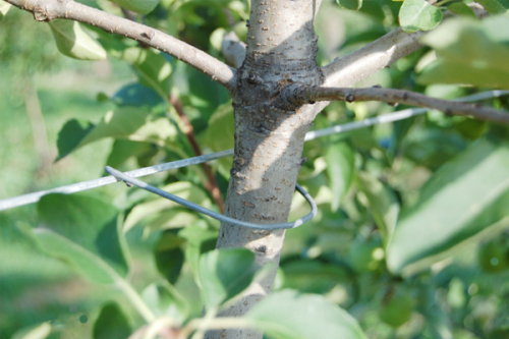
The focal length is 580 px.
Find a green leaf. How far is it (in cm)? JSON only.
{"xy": [116, 129], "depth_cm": 34.3}
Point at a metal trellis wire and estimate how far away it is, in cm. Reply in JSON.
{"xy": [213, 213], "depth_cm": 25.4}
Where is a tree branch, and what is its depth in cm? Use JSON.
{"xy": [377, 54], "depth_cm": 27.1}
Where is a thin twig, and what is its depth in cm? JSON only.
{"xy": [198, 153], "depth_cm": 38.9}
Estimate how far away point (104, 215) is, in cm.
22.5
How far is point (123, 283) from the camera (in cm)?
22.4
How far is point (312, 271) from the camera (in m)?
0.47
